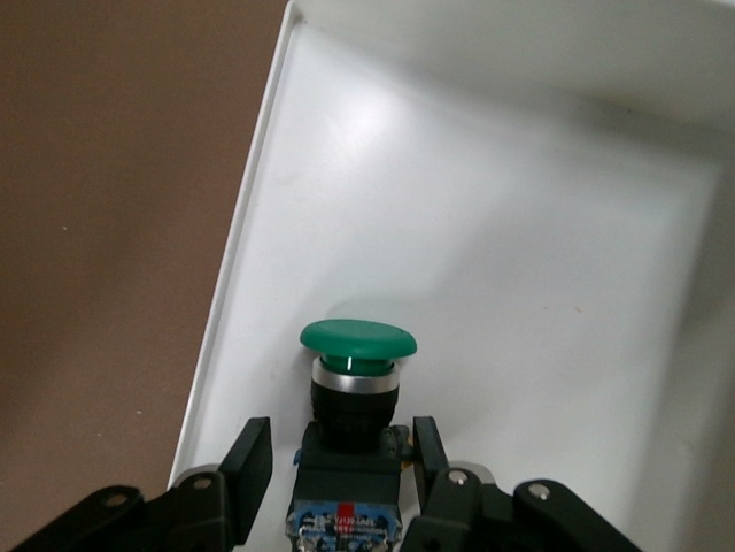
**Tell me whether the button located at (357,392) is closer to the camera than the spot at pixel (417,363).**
Yes.

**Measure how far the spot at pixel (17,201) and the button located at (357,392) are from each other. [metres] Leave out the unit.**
0.231

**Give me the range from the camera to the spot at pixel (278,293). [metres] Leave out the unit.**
0.161

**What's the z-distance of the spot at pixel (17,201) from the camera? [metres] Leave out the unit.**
0.240

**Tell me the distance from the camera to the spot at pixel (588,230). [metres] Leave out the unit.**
0.170

